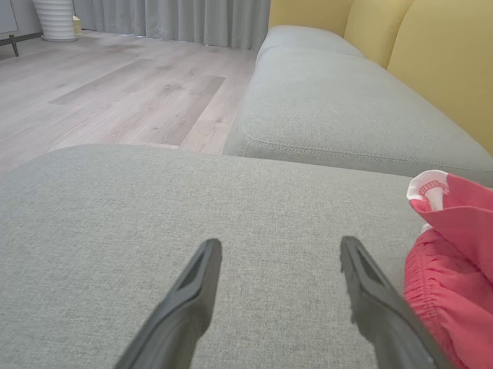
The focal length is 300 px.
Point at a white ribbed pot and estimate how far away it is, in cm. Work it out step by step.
Position in the image: (52, 3)
Endpoints: (39, 17), (73, 14)
Span in the image = sqrt((73 - 39)^2 + (17 - 14)^2) = 34 px
Actual span ≈ 27.8 cm
Distance from the camera = focal length * actual span / span in the image = 300 * 27.8 / 34 = 245.3 cm
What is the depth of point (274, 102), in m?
0.660
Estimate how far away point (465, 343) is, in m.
0.151
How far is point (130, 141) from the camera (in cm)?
121.1
